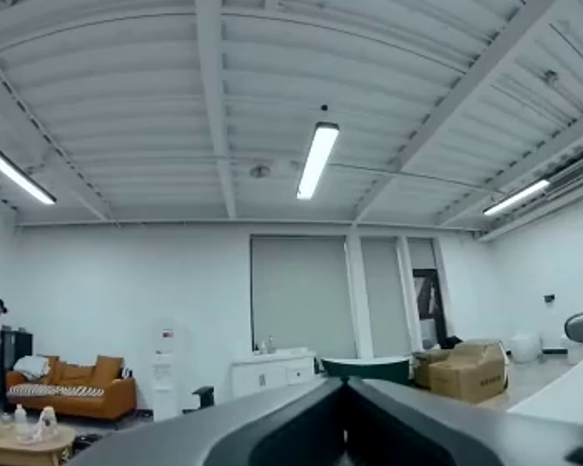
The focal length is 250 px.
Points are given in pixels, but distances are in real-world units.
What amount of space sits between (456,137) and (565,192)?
7.903 feet

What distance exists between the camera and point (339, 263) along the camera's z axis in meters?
3.967

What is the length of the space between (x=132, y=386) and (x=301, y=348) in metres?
2.362

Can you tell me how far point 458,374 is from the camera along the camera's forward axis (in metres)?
2.027

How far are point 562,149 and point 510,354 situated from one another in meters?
3.566

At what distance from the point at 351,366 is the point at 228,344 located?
167.2 centimetres

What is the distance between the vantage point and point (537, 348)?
269.6 centimetres

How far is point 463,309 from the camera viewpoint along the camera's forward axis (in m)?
3.739

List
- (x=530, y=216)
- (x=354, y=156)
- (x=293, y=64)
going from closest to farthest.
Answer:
(x=293, y=64), (x=354, y=156), (x=530, y=216)

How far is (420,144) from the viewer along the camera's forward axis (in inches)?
88.09

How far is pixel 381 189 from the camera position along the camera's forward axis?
3016mm

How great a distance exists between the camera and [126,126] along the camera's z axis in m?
2.126

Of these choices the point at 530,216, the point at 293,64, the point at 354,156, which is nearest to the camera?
the point at 293,64

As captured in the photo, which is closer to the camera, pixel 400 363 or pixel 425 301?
pixel 400 363

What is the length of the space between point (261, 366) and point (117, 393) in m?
1.801

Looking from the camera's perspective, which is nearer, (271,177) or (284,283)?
(271,177)

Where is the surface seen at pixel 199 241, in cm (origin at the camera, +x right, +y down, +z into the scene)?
(-135.3, 11.0, 371.5)

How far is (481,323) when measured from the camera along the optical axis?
3.679 meters

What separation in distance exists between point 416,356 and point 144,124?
4219 millimetres

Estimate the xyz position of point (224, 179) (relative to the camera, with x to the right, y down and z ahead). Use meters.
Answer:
(-0.723, -0.576, 2.740)

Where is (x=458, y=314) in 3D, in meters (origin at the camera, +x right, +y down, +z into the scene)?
(2.925, 1.434, 3.695)

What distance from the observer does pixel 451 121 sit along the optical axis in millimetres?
1859

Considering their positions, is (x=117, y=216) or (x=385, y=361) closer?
(x=385, y=361)
